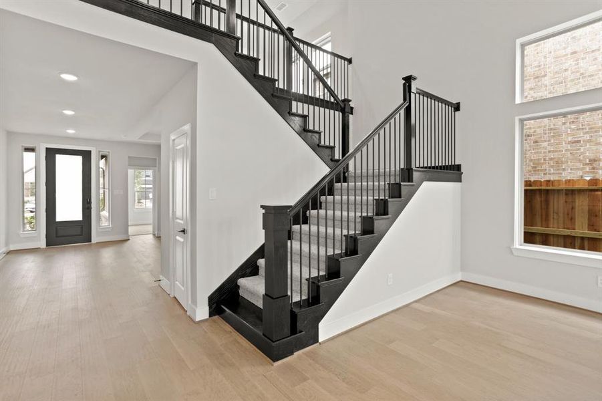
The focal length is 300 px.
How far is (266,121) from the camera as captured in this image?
369 cm

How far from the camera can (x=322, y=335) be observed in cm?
272

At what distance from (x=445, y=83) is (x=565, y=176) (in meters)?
2.05

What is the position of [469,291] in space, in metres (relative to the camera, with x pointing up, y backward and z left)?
(-1.21, -4.06, -2.24)

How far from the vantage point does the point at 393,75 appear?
5375 millimetres

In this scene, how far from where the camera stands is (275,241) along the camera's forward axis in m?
2.48

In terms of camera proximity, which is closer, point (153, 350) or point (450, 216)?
point (153, 350)

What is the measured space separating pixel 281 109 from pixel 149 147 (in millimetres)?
6345

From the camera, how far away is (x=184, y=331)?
116 inches

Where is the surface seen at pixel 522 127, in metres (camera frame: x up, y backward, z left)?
(0.95, -3.97, -2.88)

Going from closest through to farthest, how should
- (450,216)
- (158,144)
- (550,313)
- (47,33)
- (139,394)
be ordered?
(139,394) < (47,33) < (550,313) < (450,216) < (158,144)

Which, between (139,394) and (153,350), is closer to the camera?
(139,394)

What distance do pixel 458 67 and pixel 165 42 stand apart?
3.99 meters

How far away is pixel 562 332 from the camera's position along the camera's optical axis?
2.87 metres

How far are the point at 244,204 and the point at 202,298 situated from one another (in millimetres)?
1101

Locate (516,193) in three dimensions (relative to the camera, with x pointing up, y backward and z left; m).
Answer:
(0.09, -3.99, -2.82)

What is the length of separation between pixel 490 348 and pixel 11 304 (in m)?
5.15

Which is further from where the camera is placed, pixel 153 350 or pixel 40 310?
pixel 40 310

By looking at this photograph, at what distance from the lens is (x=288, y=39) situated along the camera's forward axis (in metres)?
4.07

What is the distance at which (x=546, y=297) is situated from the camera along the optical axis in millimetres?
3699

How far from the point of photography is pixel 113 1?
266 centimetres

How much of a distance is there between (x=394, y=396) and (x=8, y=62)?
183 inches

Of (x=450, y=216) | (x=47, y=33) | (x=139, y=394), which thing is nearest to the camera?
(x=139, y=394)
